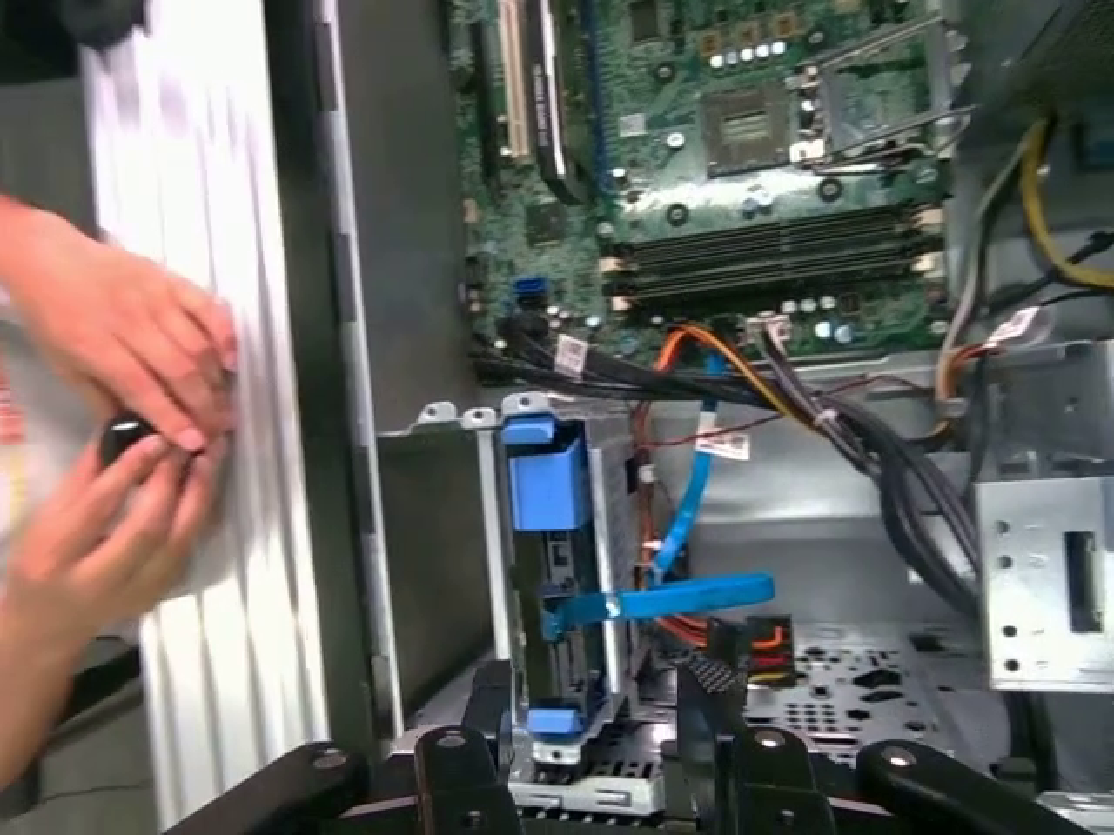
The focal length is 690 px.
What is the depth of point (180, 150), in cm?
47.5
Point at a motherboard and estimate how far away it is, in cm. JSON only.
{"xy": [721, 164], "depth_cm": 35.0}
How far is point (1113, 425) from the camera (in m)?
0.186
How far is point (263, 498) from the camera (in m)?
0.466
